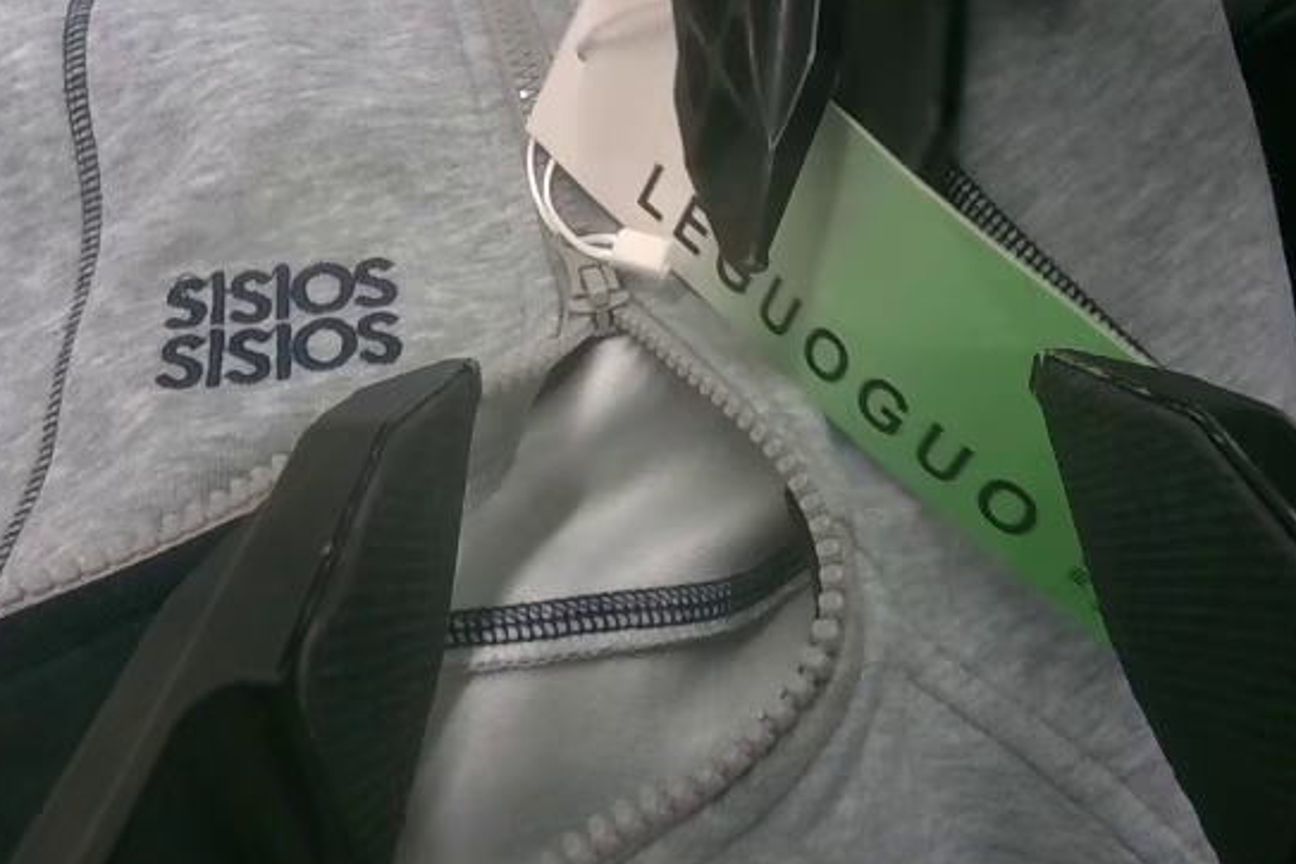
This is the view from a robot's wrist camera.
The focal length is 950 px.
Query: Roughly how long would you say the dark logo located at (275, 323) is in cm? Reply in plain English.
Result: Somewhere around 4.1 centimeters.
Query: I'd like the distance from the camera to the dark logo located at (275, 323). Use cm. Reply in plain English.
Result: The dark logo located at (275, 323) sits about 17.6 centimeters away.
